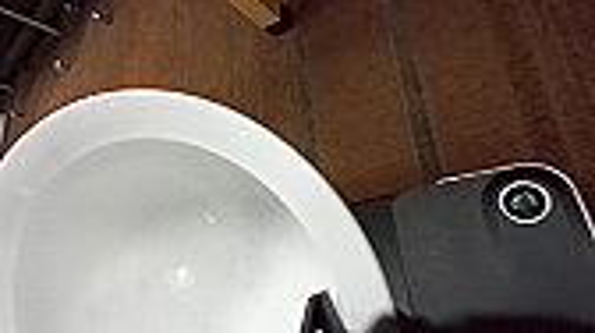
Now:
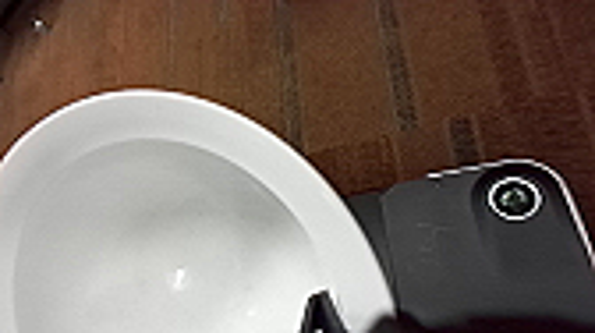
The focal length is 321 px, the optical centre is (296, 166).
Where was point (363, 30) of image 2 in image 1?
[384, 92]
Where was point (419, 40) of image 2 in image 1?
[446, 107]
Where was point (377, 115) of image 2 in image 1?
[402, 184]
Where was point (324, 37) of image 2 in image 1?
[342, 96]
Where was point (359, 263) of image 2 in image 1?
moved
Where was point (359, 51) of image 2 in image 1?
[380, 114]
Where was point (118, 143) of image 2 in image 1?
moved
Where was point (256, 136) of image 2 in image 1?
moved
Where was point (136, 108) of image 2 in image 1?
moved
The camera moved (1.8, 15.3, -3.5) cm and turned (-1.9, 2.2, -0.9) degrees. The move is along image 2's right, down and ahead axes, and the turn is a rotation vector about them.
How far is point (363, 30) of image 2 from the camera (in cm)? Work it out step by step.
In image 1: (384, 92)
Lens distortion: small
With the camera's turn undone = (384, 92) rotated by (1.9, -2.2, 0.9) degrees = (373, 83)
Shift in y = 83 - 30 = 53 px
Pixels from centre = 83 - 166 = -83 px
Depth = (focal length × move down - pixels from centre × move ahead) / shift = (321 × 15.3 - (-83) × (-3.5)) / 53 = (4911.3 - 290.5) / 53 = 4620.8 / 53 = 87.2 cm
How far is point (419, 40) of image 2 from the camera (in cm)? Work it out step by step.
In image 1: (446, 107)
Lens distortion: small
With the camera's turn undone = (446, 107) rotated by (1.9, -2.2, 0.9) degrees = (433, 99)
Shift in y = 99 - 40 = 59 px
Pixels from centre = 99 - 166 = -67 px
Depth = (focal length × move down - pixels from centre × move ahead) / shift = (321 × 15.3 - (-67) × (-3.5)) / 59 = (4911.3 - 234.5) / 59 = 4676.8 / 59 = 79.3 cm
